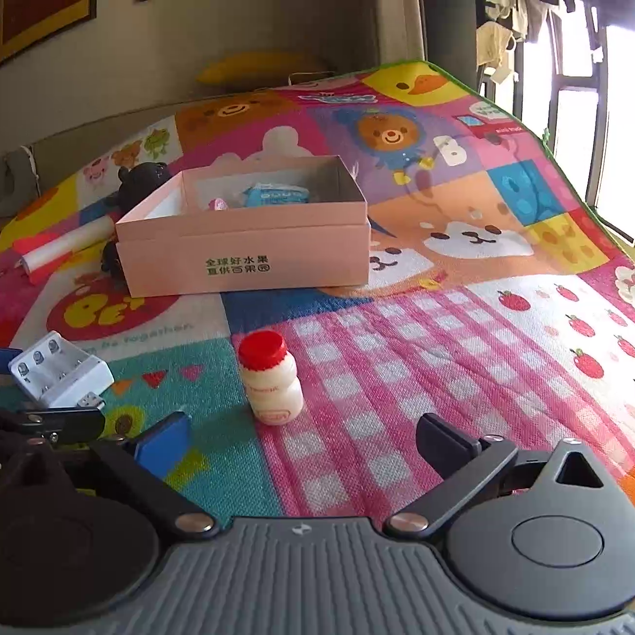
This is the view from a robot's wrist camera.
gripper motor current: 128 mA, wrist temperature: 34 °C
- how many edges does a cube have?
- a cube has 12 edges.
- Set the gripper width for the red cap near (263,349): how wide is it (centimetres)?
- 2.1cm
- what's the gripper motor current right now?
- 128 mA
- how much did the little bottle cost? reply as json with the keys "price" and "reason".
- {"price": null, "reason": "can't tell the price from a photo"}
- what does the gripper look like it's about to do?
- probably pick up the small bottle
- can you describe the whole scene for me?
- a gripper is reaching over a colorful patchwork-style blanket printed with cartoon animals and strawberries. a small bottle, an open box and a few other items are sitting on it. there's a wall behind and a bright window or doorway with clothes hanging near it on the right.
